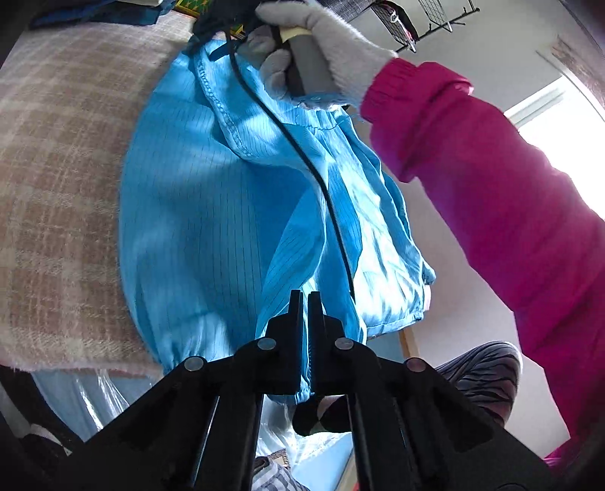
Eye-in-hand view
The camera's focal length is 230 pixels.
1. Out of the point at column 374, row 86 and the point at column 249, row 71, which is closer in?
The point at column 374, row 86
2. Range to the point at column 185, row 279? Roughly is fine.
About 13 centimetres
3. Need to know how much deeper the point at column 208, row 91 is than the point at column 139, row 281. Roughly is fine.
About 11 centimetres
